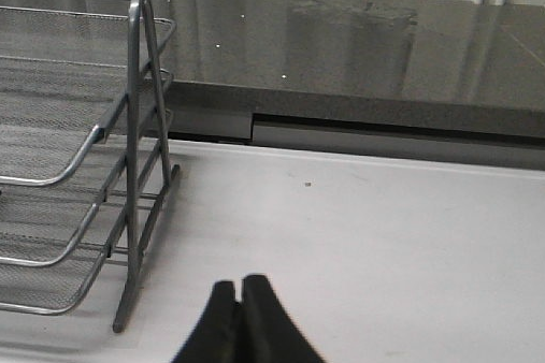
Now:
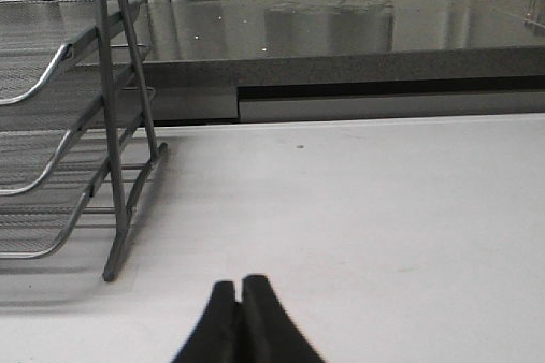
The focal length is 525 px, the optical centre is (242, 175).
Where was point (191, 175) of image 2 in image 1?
[201, 207]
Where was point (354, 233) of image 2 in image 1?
[348, 301]
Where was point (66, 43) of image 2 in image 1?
[98, 125]
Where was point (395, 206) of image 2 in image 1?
[389, 272]
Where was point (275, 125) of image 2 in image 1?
[286, 151]
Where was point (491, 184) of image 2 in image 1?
[484, 254]
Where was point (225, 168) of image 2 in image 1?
[233, 201]
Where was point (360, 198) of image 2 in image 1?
[358, 257]
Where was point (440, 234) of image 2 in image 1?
[427, 312]
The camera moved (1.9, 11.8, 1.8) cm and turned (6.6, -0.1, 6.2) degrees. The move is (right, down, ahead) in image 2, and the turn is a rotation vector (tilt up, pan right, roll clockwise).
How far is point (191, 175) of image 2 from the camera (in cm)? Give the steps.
Same point in image 1: (201, 207)
Lens distortion: small
Corrected for the turn = (201, 207) rotated by (-6.6, 0.1, -6.2) degrees = (208, 273)
Shift in y = 273 − 175 = 98 px
Pixels from centre = 273 − 175 = 98 px
Depth = (focal length × move down − pixels from centre × move ahead) / shift = (525 × 11.8 − 98 × 1.8) / 98 = (6195 − 176.4) / 98 = 6018.6 / 98 = 61.4 cm
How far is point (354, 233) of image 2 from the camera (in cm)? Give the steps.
Same point in image 1: (348, 301)
Lens distortion: small
Corrected for the turn = (348, 301) rotated by (-6.6, 0.1, -6.2) degrees = (369, 354)
Shift in y = 354 − 233 = 121 px
Pixels from centre = 354 − 175 = 179 px
Depth = (focal length × move down − pixels from centre × move ahead) / shift = (525 × 11.8 − 179 × 1.8) / 121 = (6195 − 322.2) / 121 = 5872.8 / 121 = 48.5 cm
